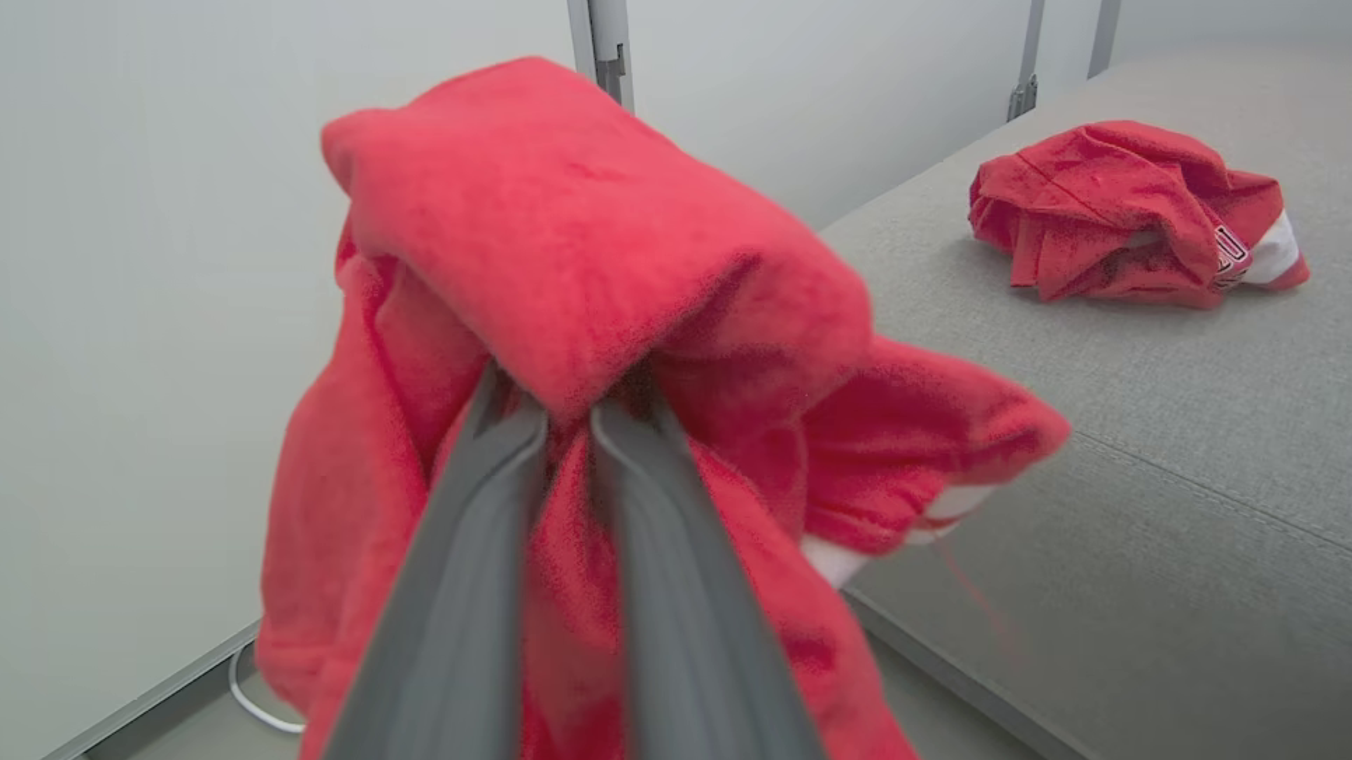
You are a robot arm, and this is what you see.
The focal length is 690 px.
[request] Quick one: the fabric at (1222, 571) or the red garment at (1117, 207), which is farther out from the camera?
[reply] the red garment
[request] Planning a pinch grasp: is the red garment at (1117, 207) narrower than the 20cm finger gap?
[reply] yes
